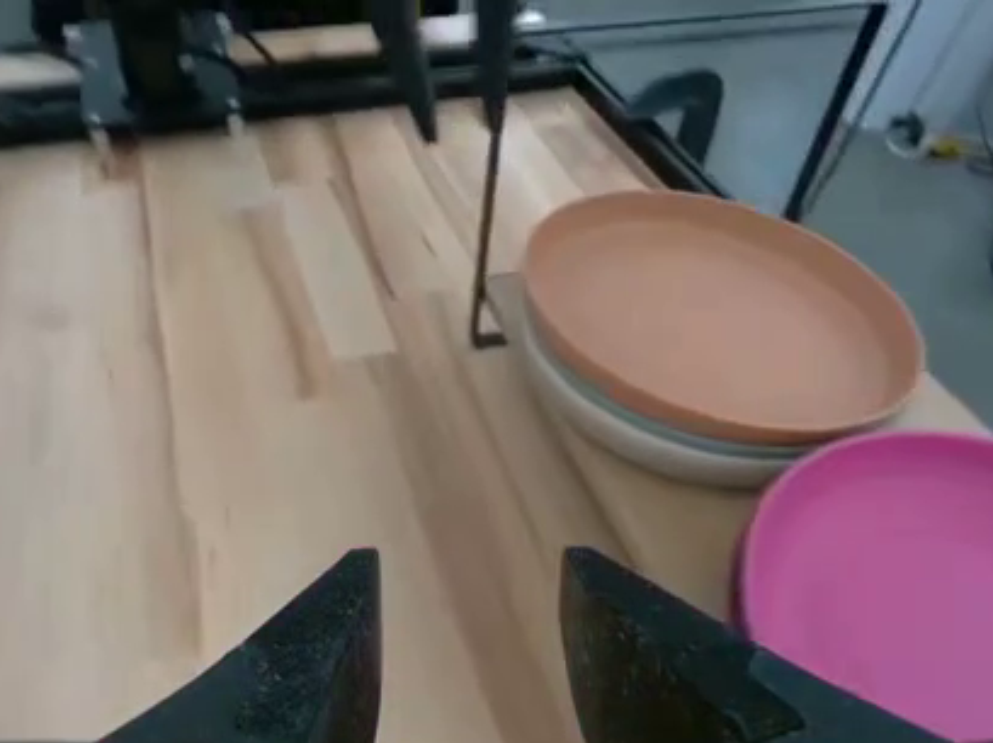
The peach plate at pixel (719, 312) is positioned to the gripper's right.
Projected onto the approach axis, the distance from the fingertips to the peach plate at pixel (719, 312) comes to 314 millimetres.
